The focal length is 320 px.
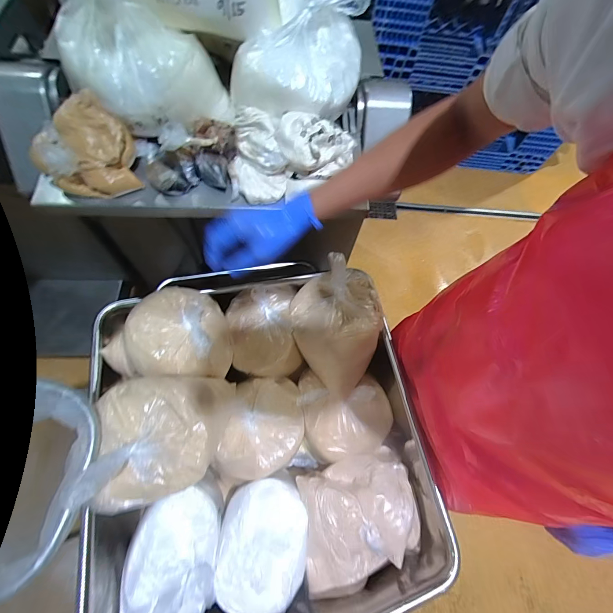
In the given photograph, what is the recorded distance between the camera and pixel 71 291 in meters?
1.368

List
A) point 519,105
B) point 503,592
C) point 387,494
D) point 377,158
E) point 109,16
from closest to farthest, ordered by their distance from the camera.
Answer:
point 519,105, point 377,158, point 109,16, point 387,494, point 503,592

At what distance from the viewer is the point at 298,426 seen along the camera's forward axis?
766 mm

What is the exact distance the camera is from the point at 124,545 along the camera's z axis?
2.271 ft

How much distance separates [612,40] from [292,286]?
73.2cm

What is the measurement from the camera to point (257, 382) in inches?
31.65

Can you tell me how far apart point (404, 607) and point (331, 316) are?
54.7 cm

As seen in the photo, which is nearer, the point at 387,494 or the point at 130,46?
the point at 130,46

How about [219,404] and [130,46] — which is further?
[219,404]

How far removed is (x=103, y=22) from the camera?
1.639 feet

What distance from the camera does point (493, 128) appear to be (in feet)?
1.336

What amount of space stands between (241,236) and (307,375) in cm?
47.0

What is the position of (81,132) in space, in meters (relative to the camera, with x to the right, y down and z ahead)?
(-0.376, -0.291, 0.541)

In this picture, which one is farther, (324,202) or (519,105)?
(324,202)

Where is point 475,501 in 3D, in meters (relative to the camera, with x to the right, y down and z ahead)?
(0.285, 0.329, 0.546)

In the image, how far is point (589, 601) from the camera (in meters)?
1.197

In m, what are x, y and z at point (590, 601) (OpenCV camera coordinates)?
(1.048, 1.088, 1.195)

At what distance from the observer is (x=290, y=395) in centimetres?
80.2

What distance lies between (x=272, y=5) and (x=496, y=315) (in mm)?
679

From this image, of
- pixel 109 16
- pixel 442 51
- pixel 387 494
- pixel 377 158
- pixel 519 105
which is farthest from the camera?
pixel 442 51

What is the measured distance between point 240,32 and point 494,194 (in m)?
2.133

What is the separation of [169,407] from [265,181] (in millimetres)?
443

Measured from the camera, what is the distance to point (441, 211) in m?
1.918
